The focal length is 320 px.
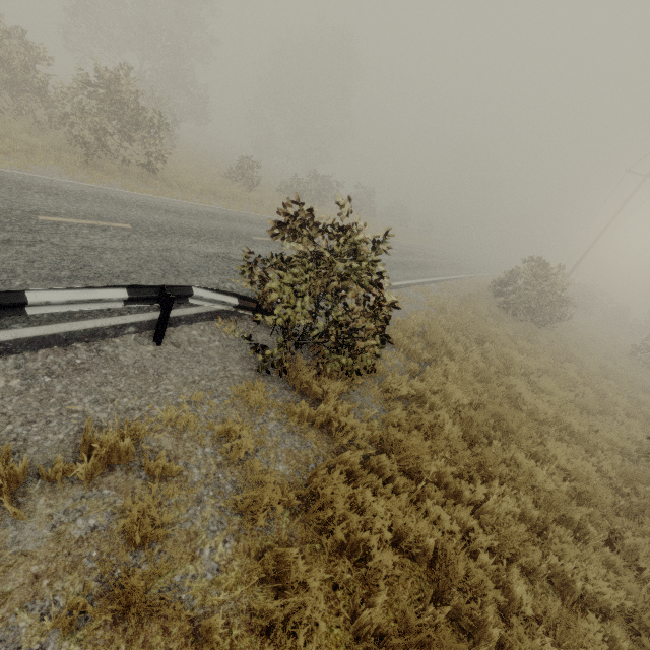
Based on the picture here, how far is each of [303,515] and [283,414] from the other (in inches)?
55.5

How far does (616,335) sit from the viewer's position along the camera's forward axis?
1093 inches

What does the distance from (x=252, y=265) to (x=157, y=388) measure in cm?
221

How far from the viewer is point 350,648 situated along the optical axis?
2.77m

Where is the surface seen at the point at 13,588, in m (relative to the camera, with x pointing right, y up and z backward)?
(-2.12, -1.79, -2.21)

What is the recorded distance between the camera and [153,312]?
5.35 metres

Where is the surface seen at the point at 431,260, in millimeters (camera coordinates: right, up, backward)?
(8327, 5060, -25500)

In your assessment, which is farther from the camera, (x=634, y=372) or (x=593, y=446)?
(x=634, y=372)

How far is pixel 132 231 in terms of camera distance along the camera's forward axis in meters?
7.65

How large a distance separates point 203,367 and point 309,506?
2.49m

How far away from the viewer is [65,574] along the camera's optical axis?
7.78ft

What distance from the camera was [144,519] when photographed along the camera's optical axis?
8.84ft

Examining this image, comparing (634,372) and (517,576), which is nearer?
(517,576)

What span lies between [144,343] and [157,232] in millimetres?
4575

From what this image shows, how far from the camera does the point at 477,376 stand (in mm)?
8867

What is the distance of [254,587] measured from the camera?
9.34 feet

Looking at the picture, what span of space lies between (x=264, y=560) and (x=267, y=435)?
60.6 inches

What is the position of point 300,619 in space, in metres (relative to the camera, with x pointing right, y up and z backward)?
(-0.20, -2.39, -2.64)

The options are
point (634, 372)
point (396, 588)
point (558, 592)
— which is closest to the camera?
point (396, 588)

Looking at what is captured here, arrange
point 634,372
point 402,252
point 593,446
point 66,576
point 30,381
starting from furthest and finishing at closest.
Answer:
point 402,252, point 634,372, point 593,446, point 30,381, point 66,576

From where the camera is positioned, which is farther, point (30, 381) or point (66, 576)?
point (30, 381)

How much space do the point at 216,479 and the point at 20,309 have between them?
2834mm

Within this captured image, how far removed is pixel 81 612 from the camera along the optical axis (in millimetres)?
2244
